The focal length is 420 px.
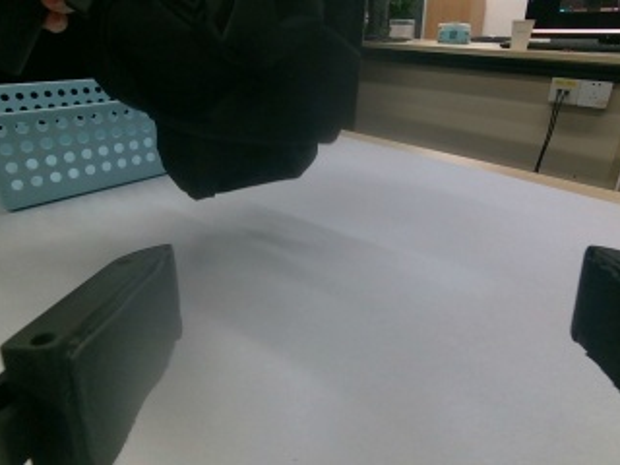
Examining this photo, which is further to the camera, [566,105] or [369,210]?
[566,105]

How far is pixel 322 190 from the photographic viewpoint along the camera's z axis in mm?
426

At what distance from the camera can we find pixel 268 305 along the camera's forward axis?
10.34 inches

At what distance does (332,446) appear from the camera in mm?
175

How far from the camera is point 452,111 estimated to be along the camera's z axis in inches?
62.02

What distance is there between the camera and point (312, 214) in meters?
0.380

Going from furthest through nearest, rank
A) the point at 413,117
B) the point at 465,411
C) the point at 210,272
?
1. the point at 413,117
2. the point at 210,272
3. the point at 465,411

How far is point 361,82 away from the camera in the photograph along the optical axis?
71.59 inches

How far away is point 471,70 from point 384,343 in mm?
1497

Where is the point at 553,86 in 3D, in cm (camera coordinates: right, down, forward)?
(78.0, -47.0, 129.5)

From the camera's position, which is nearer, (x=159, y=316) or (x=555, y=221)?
(x=159, y=316)

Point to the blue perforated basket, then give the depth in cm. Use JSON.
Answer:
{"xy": [43, 146], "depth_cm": 38.0}

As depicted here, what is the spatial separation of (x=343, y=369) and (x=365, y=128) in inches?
69.73

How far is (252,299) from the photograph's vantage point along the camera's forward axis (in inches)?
10.57

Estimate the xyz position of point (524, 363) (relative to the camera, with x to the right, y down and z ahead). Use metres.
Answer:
(0.111, 0.068, 0.211)

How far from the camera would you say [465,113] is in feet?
5.048

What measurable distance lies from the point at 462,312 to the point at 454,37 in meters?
1.736

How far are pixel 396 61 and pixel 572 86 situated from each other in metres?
0.667
